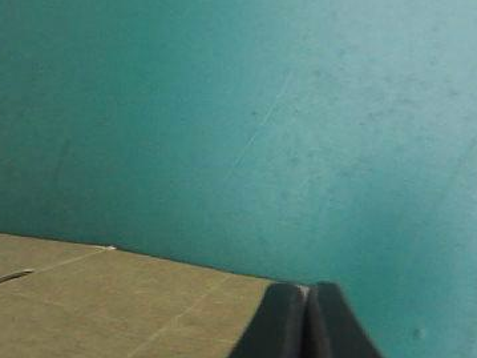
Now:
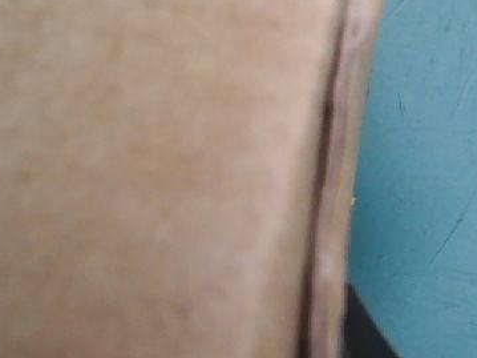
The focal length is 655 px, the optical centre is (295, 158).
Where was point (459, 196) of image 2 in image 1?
hidden
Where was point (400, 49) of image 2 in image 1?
[254, 186]
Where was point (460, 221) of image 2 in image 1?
hidden
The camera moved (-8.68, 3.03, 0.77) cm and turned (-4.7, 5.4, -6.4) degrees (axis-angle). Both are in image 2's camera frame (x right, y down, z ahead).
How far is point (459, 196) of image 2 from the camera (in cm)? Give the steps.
In image 1: hidden, so can't triangulate
Depth ≈ 27.0 cm
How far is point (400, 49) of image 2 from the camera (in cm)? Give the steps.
In image 1: (254, 186)
Lens distortion: small
Corrected for the turn = (254, 186) rotated by (4.7, -5.4, 6.4) degrees = (192, 124)
Parallax in x = 192 − 400 = -208 px
Pixels from centre = 192 − 295 = -103 px
Depth = (focal length × move right − pixels from centre × move ahead) ÷ parallax = (655 × (-8.68) − (-103) × 0.77) ÷ (-208) = (-5685.4 − (-79.31)) ÷ (-208) = -5606.09 ÷ (-208) = 27.0 cm
